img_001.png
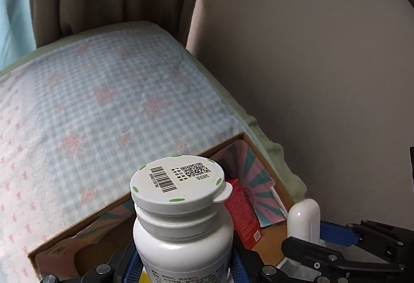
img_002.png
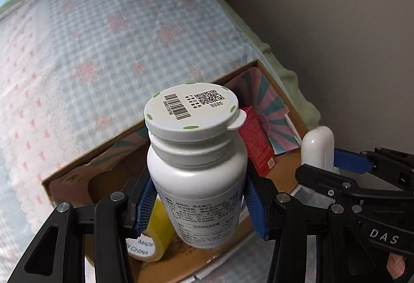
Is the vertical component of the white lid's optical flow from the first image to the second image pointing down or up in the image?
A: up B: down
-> A
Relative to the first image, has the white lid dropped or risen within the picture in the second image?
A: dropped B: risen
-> B
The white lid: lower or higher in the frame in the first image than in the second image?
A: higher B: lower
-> B
